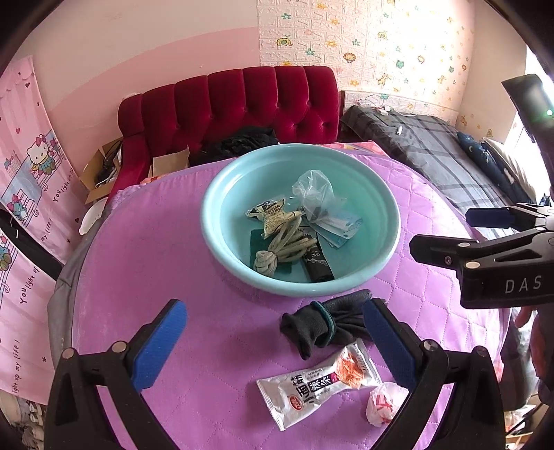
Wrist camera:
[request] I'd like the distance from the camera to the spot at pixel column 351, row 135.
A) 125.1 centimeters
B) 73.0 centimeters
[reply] A
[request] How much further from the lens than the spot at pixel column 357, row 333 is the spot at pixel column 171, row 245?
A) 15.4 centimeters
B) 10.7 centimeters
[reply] B
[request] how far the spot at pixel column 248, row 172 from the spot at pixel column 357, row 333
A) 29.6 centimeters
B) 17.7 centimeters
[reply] A
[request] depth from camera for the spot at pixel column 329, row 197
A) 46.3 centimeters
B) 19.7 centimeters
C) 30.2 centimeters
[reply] C
